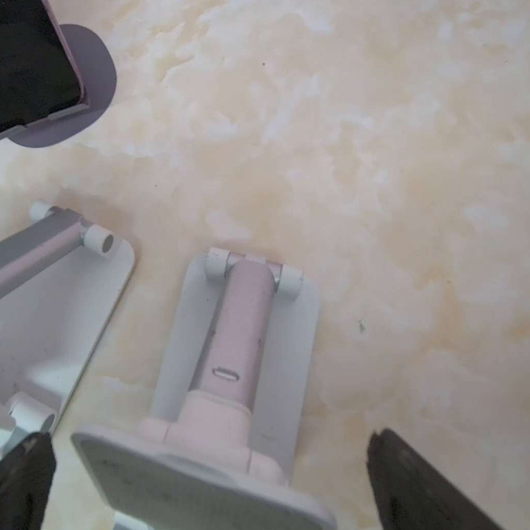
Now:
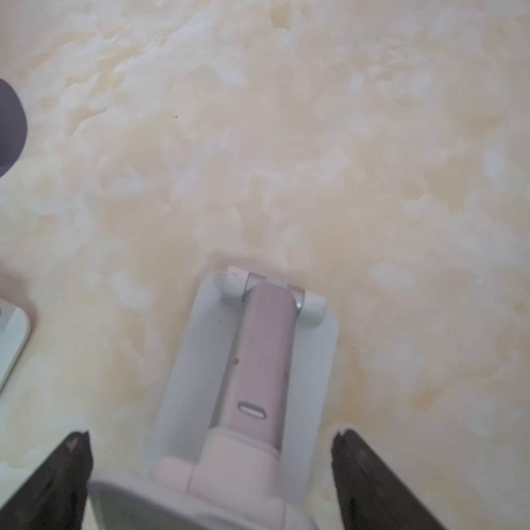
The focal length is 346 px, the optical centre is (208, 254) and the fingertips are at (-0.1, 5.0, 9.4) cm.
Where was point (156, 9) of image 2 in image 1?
out of view
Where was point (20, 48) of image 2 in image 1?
out of view
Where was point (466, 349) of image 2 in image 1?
out of view
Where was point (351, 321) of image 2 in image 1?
[445, 257]
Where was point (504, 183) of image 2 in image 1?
out of view
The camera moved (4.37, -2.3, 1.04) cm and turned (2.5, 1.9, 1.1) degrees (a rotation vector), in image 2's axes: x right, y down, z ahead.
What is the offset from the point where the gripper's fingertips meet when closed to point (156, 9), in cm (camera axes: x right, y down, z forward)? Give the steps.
In image 1: out of view, so can't triangulate
Depth by eye ≈ 23.2 cm
Right of the camera ≈ -3.5 cm
Down from the camera ≈ -15.4 cm
Offset = (right, down, depth) − fingertips = (-3.5, -15.4, 23.2) − (-0.1, 5.0, 9.4) = (-3.4, -20.4, 13.8) cm
Between the fingers? no
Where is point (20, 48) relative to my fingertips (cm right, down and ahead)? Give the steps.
In image 1: out of view, so can't triangulate
Depth by eye ≈ 23.2 cm
Right of the camera ≈ -12.6 cm
Down from the camera ≈ -13.0 cm
Offset = (right, down, depth) − fingertips = (-12.6, -13.0, 23.2) − (-0.1, 5.0, 9.4) = (-12.5, -18.0, 13.8) cm
Between the fingers? no
